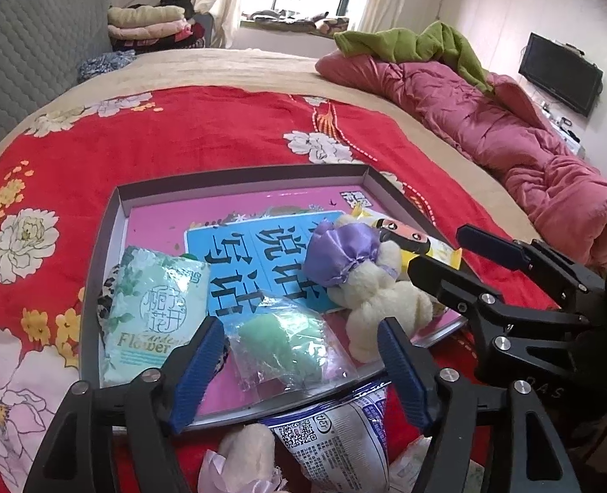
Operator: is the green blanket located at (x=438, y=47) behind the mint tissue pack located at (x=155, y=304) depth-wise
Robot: Yes.
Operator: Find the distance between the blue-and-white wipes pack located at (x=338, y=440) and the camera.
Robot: Around 10.2 cm.
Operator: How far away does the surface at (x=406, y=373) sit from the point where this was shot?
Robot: Around 8.2 cm.
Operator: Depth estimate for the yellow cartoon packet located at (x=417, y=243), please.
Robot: Around 21.8 cm.
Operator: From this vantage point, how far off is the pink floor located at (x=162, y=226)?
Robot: Around 23.0 cm.
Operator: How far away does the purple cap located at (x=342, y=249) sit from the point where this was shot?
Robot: Around 18.6 cm.
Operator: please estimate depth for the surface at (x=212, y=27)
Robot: Around 168.5 cm.
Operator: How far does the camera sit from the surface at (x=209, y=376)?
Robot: Around 9.4 cm.
